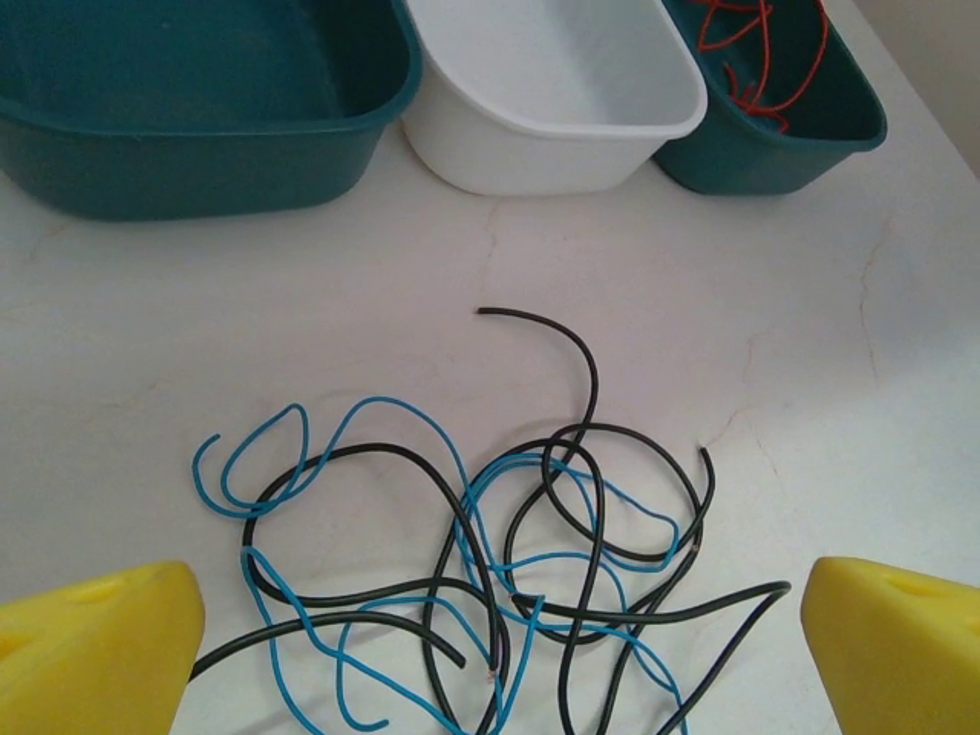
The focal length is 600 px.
(1) Should the hand be moved left or right to match up with the white plastic tub at pixel (548, 95)? Reply in plain English.
Solution: With respect to the fingers, the white plastic tub at pixel (548, 95) is located on the right.
(2) Where do I need to move, side to side and up and down, to be pointing at the dark teal plastic tub at pixel (147, 107)? Use cm. A rough figure will do. Reply in plain English.
Solution: To face the dark teal plastic tub at pixel (147, 107) head-on, the hand should translate 15 cm to the left and 6 cm up.
(3) Question for the scene: gripper goes 50 cm ahead in its facing direction — is the dark teal plastic tub at pixel (147, 107) still beyond it?
Solution: No
(4) How far must the end effector move forward until its tips are level with the white plastic tub at pixel (548, 95)? Use cm. A rough figure will do. Reply in plain English.
Solution: The forward distance from the fingertips along the gripper's axis to the white plastic tub at pixel (548, 95) is 33 cm.
